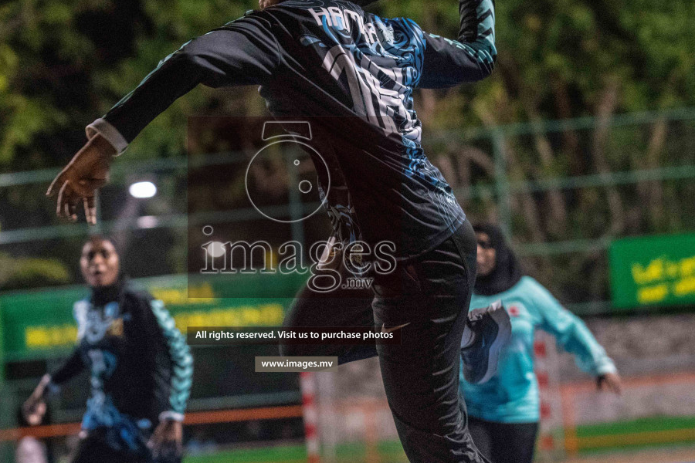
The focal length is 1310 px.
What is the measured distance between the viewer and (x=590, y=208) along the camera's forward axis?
20535mm

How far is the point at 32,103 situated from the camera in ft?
78.1

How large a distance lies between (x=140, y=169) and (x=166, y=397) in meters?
13.3

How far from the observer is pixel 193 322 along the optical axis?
3.95 meters

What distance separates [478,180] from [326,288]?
1896 centimetres

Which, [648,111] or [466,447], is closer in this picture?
[466,447]

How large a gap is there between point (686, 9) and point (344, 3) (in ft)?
66.2

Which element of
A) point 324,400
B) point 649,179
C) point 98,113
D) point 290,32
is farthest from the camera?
point 98,113

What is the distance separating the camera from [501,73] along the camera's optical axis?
23.3 m

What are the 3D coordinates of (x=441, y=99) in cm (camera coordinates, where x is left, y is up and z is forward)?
(-166, 234, 2330)

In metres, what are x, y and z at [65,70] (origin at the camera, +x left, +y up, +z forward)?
(5.44, 3.10, 25.02)

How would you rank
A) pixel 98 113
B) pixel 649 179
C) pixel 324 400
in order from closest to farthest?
pixel 324 400 < pixel 649 179 < pixel 98 113

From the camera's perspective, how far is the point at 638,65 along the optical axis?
22.9 metres

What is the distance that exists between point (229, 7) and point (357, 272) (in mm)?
19427

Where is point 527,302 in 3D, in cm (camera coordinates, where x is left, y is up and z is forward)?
(-95, -38, 698)

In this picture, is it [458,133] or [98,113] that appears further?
[98,113]

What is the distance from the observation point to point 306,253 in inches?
162

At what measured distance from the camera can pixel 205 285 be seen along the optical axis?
4968 mm

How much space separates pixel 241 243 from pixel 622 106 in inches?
793

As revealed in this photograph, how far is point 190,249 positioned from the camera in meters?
3.66

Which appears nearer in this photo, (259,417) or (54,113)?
(259,417)

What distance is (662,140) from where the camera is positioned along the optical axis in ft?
69.1

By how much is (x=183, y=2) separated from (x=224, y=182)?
405 cm
